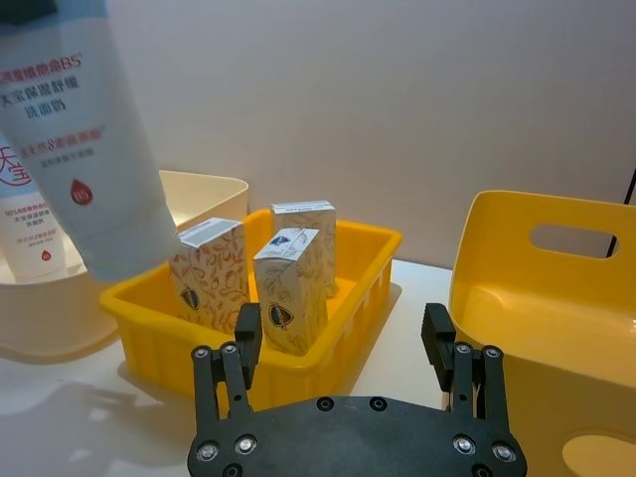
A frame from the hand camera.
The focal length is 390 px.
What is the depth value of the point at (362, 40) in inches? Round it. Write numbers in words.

Eighteen inches

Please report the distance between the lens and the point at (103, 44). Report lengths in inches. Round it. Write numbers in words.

Seven inches

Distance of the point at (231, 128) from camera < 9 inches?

No

